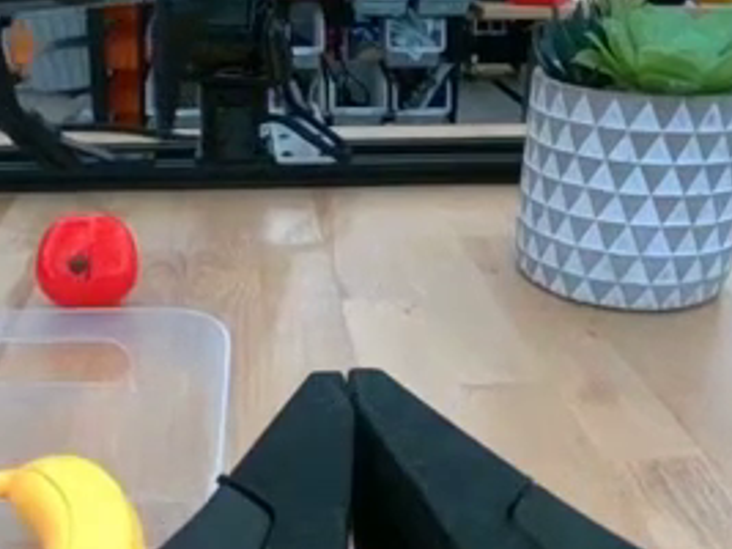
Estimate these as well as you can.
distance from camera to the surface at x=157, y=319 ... 0.492 m
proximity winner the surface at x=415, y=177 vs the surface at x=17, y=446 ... The surface at x=17, y=446
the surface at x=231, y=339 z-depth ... 0.479 m
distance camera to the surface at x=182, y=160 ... 0.722 m
